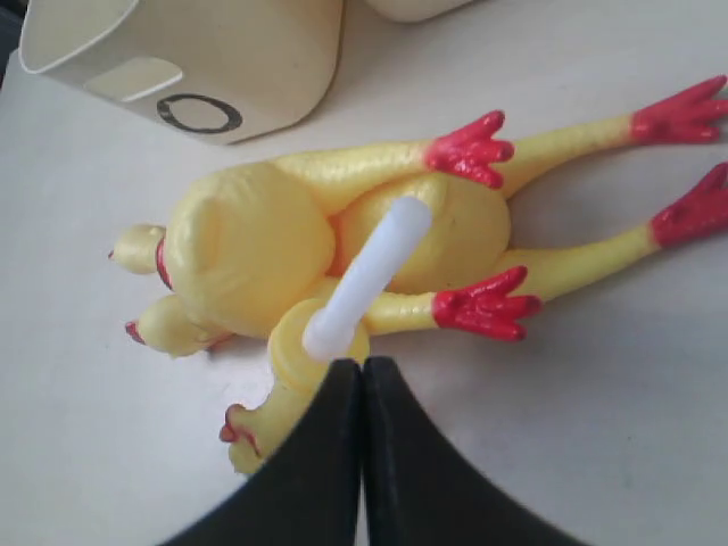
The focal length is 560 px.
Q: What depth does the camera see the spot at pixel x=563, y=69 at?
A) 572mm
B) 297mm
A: B)
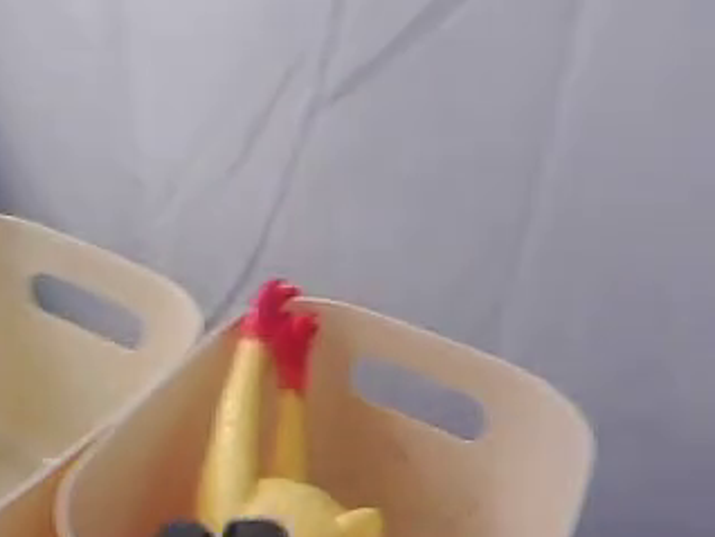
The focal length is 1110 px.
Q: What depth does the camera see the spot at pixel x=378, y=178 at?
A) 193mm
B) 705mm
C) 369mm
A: B)
